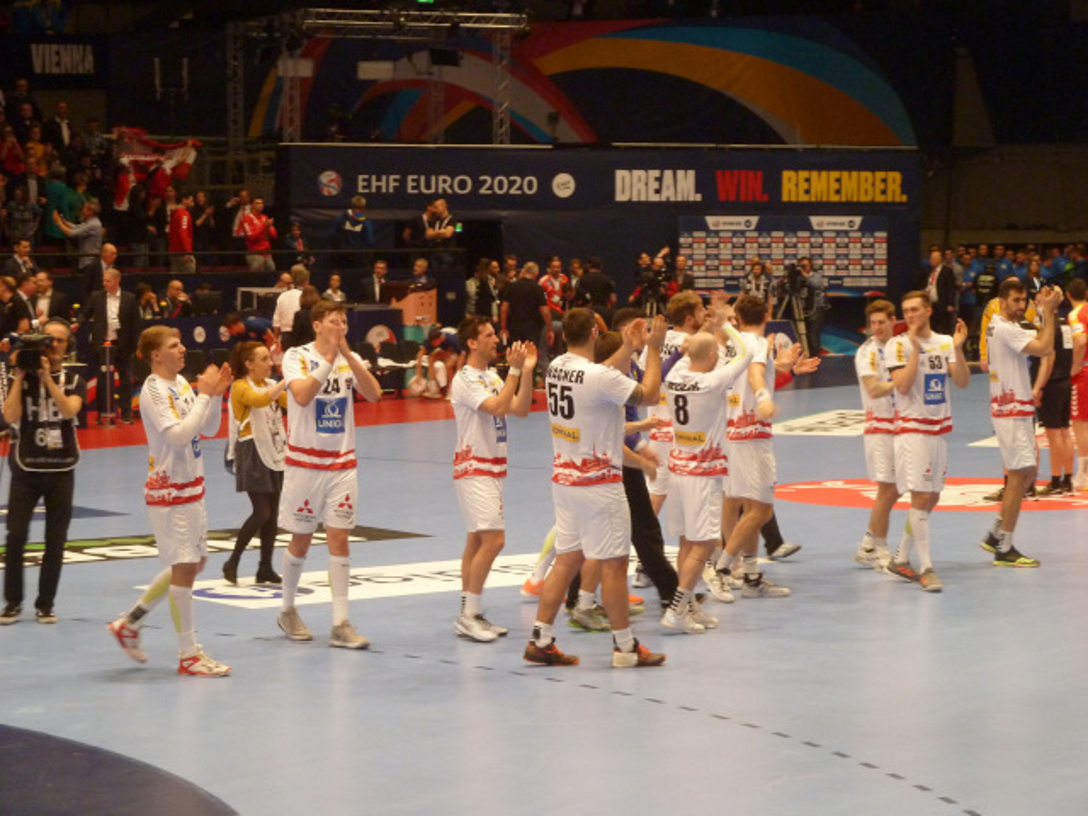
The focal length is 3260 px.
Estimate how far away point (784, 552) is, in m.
23.25
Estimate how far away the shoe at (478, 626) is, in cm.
1920.9
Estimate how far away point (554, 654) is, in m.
18.10
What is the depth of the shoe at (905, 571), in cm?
2202.0
